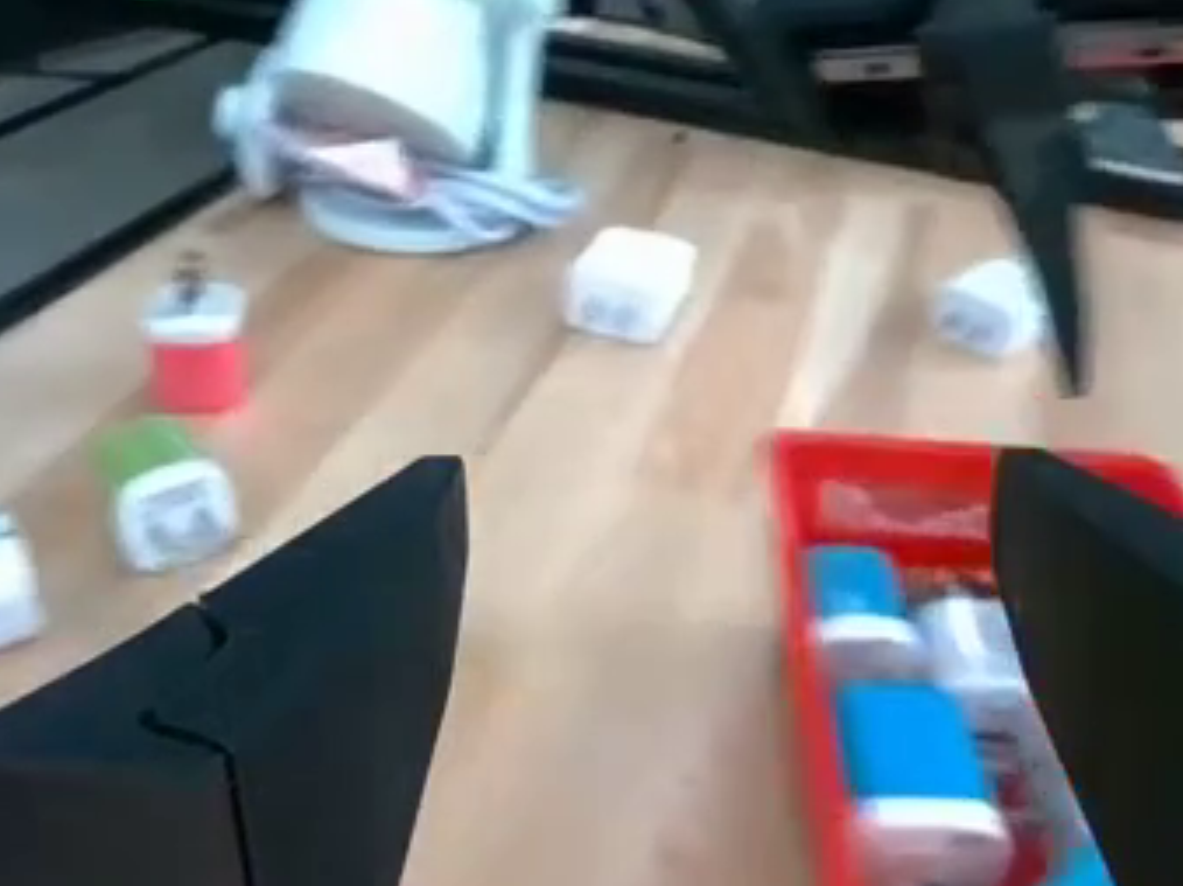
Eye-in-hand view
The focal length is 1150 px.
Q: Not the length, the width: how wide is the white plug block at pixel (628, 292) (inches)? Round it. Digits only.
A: 2
